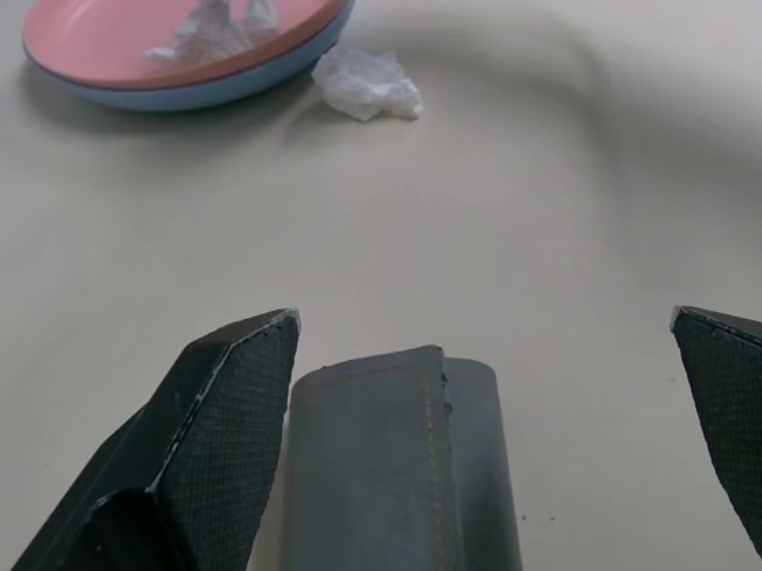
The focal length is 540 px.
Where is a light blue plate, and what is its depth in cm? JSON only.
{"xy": [232, 87], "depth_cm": 27.8}
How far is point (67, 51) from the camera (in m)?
0.309
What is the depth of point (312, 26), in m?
0.283
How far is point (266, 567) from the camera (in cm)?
15.2
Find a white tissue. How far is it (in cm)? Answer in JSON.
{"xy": [361, 86], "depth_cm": 26.9}
